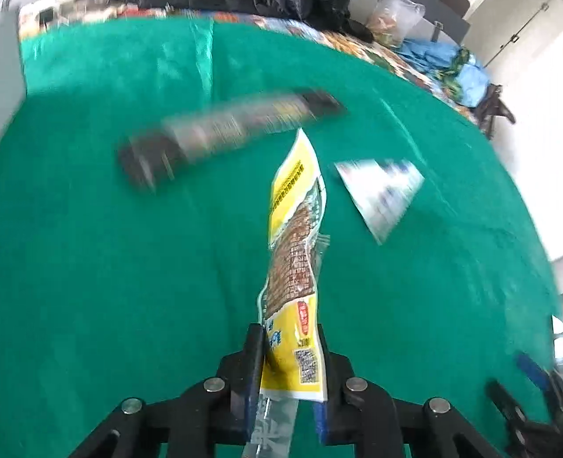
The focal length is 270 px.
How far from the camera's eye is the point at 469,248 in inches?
9.62

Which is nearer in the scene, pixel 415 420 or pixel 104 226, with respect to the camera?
pixel 415 420

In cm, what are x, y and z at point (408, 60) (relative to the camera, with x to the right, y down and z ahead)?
(51.6, -71.6, 88.3)

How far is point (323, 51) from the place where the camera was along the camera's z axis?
36.0 cm

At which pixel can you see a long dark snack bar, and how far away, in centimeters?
(228,132), 18.5 centimeters

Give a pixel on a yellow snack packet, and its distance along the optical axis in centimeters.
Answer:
(294,260), 10.3 centimeters

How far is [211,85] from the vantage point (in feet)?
0.720

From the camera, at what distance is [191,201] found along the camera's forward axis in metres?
0.155

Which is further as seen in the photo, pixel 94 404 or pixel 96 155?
pixel 96 155

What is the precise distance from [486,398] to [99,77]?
47.1cm

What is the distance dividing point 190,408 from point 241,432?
0.051 feet

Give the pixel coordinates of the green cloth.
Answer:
[82, 269]

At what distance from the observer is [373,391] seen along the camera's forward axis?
2.65 inches

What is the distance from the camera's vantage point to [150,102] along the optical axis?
185 mm

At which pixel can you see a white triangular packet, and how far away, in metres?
(382, 194), 0.181 metres

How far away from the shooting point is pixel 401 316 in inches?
6.64

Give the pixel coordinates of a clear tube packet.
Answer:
(268,450)

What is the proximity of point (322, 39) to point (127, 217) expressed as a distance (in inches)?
28.77

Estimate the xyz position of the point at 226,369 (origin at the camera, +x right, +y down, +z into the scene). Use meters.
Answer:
(-0.019, 0.047, 0.082)

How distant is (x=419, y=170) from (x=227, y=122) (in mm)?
212

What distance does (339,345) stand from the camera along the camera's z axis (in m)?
0.143

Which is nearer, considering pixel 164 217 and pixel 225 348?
pixel 225 348
